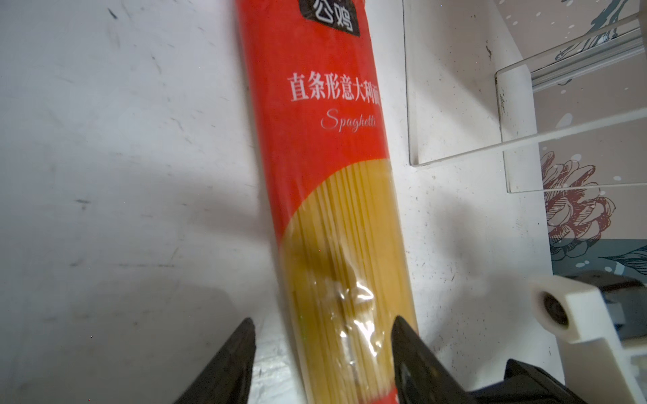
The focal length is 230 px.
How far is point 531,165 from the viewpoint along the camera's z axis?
0.51 meters

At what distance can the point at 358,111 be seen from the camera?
115 mm

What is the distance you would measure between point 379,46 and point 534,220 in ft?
1.67

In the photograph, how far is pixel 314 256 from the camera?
0.10 m

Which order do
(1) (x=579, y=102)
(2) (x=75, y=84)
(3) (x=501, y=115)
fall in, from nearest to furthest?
(2) (x=75, y=84), (3) (x=501, y=115), (1) (x=579, y=102)

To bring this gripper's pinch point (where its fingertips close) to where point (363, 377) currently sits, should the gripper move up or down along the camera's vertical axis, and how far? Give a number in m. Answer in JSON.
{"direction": "down", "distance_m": 0.028}

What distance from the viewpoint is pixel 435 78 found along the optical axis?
25.2 centimetres

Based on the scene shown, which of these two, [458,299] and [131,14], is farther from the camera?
[458,299]

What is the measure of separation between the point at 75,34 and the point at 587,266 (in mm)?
862

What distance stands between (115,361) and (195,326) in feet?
0.08

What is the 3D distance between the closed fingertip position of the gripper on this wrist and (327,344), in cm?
1.5

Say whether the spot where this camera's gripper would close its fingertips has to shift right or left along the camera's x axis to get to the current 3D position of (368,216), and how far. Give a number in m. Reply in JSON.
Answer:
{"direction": "right", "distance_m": 0.024}

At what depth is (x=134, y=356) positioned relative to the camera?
80 millimetres

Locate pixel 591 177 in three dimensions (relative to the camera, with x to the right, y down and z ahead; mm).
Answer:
(654, -45, 549)

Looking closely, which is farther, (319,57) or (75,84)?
(319,57)

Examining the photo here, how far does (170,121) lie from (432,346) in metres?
0.24

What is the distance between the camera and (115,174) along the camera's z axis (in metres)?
0.08

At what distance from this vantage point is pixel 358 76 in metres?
0.12

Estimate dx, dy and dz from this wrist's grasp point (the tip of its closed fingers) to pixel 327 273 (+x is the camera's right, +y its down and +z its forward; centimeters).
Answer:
(0.3, -1.8, 0.9)

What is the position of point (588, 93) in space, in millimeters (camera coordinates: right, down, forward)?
(683, -249, 580)

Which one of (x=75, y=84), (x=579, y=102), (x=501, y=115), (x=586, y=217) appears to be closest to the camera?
(x=75, y=84)

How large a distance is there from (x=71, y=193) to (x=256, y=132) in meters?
0.07

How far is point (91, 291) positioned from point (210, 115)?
0.243 ft

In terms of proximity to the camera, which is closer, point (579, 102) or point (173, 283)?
point (173, 283)

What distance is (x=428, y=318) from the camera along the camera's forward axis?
0.631 ft

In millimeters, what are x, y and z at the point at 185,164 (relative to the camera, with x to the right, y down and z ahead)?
(-57, -13, 95)

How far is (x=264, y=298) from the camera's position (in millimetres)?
109
